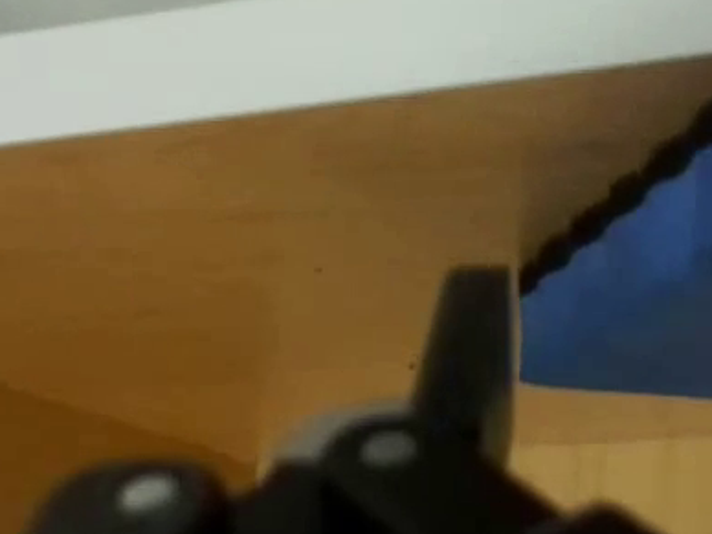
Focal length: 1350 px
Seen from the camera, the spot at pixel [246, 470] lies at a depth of 19 in.
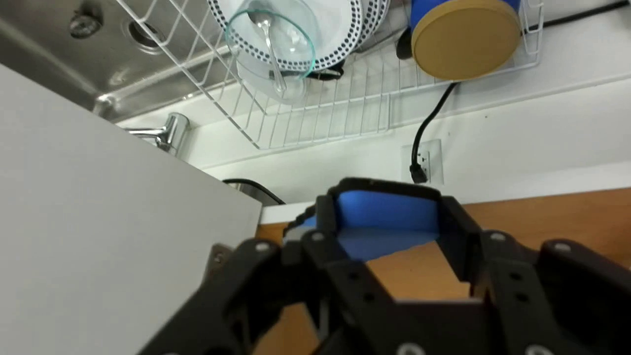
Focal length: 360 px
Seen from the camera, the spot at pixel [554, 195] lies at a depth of 10 in.
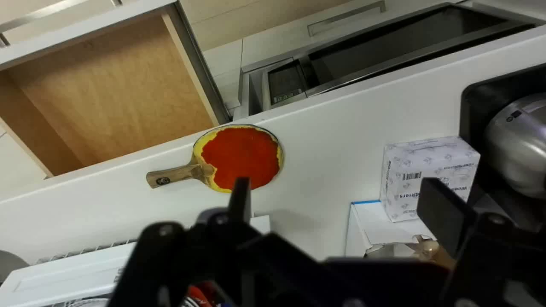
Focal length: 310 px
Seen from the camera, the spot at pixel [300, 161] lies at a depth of 24 in.
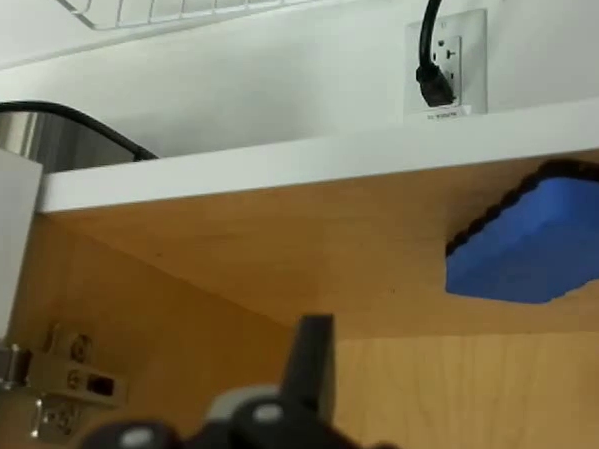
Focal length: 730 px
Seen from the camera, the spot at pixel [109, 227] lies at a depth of 14 in.
